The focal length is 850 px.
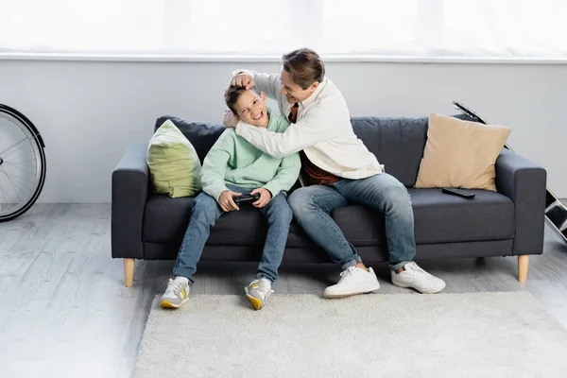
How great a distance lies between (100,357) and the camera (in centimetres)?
300

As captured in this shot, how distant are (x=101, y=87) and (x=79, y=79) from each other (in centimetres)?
13

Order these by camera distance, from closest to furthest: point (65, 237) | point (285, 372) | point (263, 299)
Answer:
point (285, 372), point (263, 299), point (65, 237)

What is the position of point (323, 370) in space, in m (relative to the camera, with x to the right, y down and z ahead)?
(0.14, 0.62, 2.86)

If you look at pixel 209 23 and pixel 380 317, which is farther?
pixel 209 23

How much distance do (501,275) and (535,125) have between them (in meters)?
1.55

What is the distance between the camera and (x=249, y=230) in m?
3.58

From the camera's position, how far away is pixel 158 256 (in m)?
3.65

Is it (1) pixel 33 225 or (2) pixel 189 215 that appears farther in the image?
(1) pixel 33 225

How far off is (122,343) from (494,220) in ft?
5.51

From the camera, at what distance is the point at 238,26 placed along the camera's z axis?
4852mm

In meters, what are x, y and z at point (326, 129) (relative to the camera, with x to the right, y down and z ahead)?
(0.19, -0.26, 3.65)

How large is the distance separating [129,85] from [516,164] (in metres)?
2.27

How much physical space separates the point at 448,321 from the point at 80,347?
140 cm

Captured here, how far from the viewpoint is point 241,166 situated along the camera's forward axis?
373cm

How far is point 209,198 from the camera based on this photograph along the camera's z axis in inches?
140

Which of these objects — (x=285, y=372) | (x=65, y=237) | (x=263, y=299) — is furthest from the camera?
(x=65, y=237)

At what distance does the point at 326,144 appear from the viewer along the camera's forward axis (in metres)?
3.71

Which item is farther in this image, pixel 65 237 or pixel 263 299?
pixel 65 237

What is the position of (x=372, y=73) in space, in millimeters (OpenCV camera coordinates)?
(525, -681, 4973)

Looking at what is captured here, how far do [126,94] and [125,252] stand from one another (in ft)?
5.04

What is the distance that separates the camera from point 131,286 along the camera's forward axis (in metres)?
3.70

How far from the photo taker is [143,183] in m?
3.60
